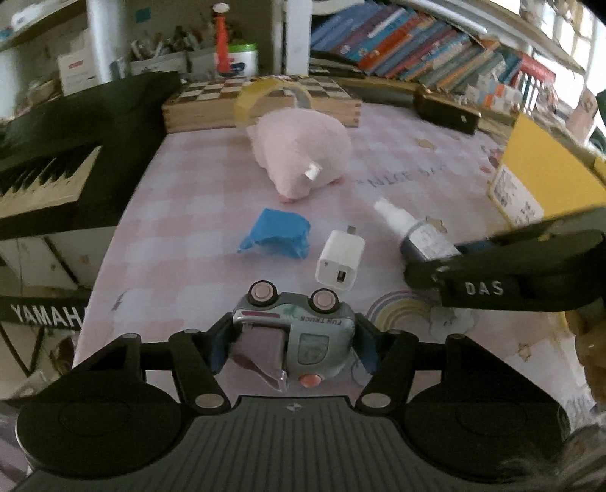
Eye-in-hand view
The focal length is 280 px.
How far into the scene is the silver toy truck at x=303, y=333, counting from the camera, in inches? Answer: 4.6in
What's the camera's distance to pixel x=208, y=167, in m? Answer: 0.291m
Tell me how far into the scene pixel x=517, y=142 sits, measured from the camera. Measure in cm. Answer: 22.4cm
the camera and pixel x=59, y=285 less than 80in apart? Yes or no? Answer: Yes
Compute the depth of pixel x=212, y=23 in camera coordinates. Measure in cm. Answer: 47.9cm
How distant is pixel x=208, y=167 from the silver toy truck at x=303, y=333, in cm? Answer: 23.6cm
